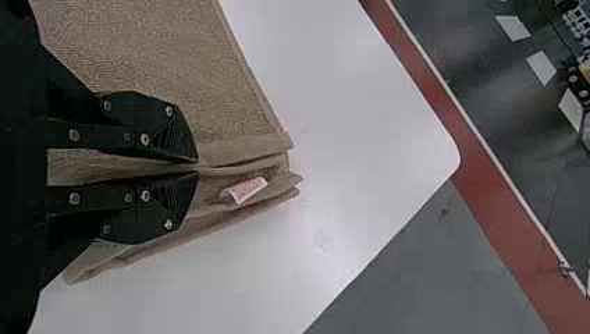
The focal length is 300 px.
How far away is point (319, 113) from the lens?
324 mm

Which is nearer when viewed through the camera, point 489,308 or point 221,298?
point 221,298

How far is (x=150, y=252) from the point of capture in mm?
181

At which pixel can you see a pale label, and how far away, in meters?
[248,189], 0.227 meters

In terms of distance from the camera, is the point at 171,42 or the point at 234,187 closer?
the point at 234,187

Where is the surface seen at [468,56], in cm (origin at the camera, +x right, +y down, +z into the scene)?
(200.2, -129.8, 355.7)

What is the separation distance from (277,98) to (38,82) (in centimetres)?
21.1

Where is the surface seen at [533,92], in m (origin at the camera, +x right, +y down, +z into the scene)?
(3.570, -1.116, 4.562)

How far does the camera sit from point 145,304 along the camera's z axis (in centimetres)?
17.1

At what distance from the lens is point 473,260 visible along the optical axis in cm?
183.2

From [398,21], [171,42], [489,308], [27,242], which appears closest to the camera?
[27,242]

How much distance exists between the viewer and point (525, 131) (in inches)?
138.77

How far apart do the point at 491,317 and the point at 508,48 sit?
192.32 inches

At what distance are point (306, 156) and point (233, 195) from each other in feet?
0.307

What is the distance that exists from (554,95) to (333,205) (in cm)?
682.9

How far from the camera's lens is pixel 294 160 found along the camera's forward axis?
27.7 cm

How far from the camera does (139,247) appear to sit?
0.591 ft

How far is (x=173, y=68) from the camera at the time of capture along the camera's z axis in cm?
24.6
